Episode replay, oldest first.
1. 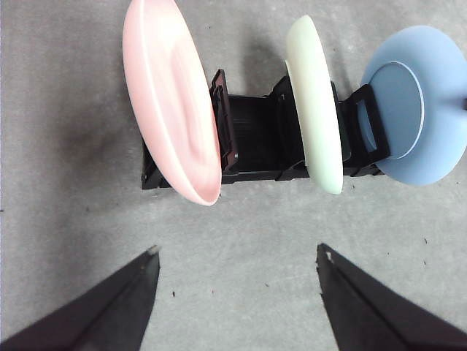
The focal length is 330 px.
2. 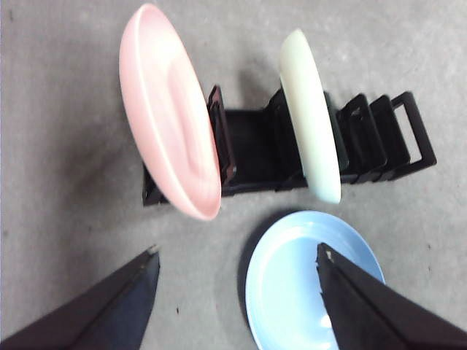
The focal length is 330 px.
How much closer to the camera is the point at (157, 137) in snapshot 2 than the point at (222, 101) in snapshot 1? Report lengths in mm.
131 millimeters
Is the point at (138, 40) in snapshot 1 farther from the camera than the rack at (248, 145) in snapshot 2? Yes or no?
No
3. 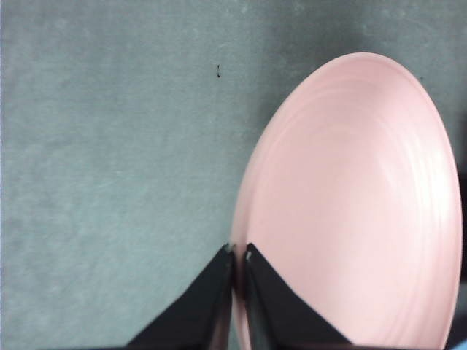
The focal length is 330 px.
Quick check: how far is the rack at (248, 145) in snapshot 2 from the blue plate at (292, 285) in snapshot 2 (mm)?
Approximately 183 millimeters
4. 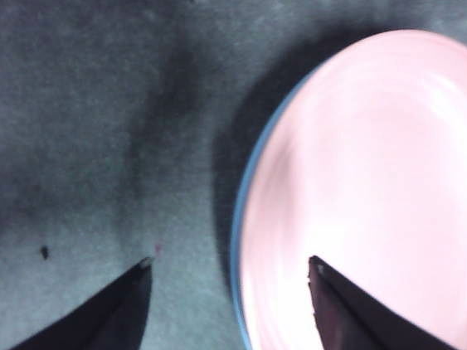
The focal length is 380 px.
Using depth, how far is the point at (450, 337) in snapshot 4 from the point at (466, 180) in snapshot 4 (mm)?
Approximately 91 millimeters
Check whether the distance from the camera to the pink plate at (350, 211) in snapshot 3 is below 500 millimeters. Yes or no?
Yes
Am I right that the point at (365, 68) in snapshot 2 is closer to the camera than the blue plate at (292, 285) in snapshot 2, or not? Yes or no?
No
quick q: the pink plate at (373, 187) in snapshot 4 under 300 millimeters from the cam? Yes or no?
Yes
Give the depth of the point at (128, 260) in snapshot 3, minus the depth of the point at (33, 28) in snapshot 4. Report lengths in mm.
245 millimeters
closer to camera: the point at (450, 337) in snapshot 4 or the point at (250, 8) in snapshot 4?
The point at (250, 8) in snapshot 4
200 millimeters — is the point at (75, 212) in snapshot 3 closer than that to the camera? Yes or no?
No
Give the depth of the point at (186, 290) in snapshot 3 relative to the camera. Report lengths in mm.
Approximately 90 millimeters
